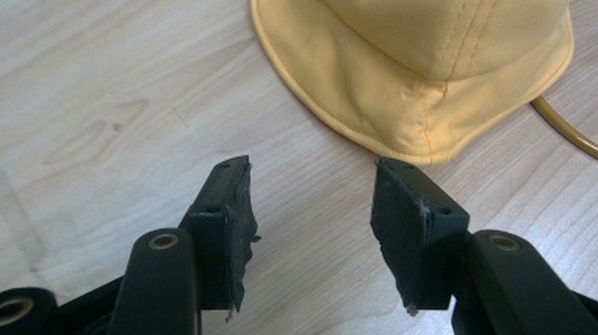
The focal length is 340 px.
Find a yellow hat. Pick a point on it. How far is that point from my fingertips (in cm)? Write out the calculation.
Where the fingertips would meet: at (310, 196), depth ≈ 11.4 cm
Yellow hat: at (412, 61), depth ≈ 13.8 cm
Ahead = object depth − fingertip depth = 13.8 − 11.4 = 2.4 cm
Right of the fingertips ≈ 4.4 cm
Down from the fingertips ≈ -5.3 cm
Total distance = √(ahead² + right² + down²) = √(2.4² + 4.4² + (-5.3)²) = 7.3 cm
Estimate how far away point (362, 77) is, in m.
0.159
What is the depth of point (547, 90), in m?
0.192
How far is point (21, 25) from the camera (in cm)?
20.7
